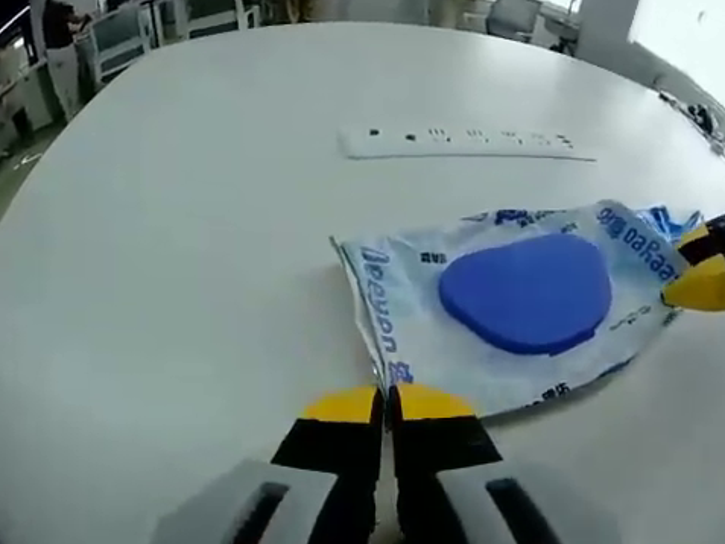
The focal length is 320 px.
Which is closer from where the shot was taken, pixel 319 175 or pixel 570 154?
pixel 319 175

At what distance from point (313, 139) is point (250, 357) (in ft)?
0.63

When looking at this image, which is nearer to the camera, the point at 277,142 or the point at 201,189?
the point at 201,189

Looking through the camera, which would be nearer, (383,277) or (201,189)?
(383,277)

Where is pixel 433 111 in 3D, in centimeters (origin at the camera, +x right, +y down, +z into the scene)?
(7.4, -17.0, 30.5)

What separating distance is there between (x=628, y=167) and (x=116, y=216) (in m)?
0.55

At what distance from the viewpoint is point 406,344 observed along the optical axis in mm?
139

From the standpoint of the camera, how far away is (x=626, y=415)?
0.413ft

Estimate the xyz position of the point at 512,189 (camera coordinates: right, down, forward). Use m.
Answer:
(0.122, -0.066, 0.234)

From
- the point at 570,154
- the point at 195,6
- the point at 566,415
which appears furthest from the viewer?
the point at 195,6

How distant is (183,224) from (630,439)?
1.040 feet

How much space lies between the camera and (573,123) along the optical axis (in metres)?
0.34

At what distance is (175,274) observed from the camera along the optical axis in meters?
0.17

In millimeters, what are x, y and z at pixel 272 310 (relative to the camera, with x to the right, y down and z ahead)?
(-48, 21, 165)

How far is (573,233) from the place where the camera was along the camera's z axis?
190 millimetres

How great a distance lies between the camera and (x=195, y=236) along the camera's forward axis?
0.632 feet

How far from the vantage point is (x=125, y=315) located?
155 millimetres

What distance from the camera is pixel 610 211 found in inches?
7.45

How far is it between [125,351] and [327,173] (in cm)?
18.6

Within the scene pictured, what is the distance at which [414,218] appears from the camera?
20.9 centimetres

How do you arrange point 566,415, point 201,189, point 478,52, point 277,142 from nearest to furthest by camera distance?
1. point 566,415
2. point 201,189
3. point 277,142
4. point 478,52

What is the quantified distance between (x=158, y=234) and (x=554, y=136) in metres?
0.41

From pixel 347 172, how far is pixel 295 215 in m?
0.06
